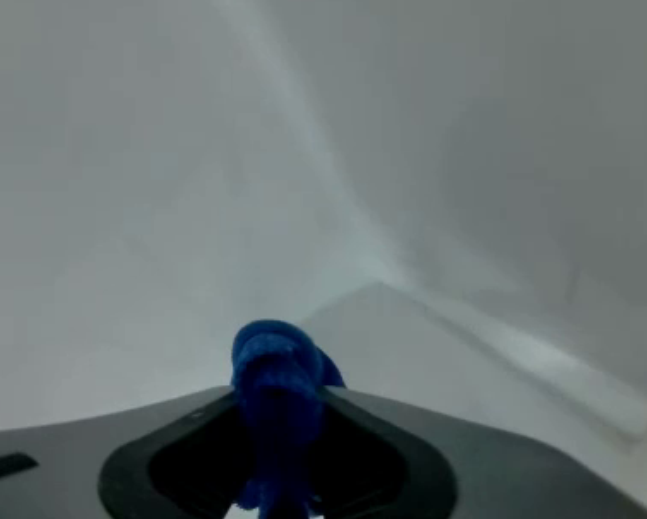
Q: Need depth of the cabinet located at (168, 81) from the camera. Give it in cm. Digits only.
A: 13
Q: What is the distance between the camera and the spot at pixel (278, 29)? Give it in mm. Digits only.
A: 129
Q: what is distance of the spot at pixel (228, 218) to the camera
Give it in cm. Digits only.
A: 15
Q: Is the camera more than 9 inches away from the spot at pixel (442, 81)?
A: no
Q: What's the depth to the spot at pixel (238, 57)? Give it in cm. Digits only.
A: 13
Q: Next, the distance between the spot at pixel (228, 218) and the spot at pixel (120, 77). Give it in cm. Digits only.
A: 12
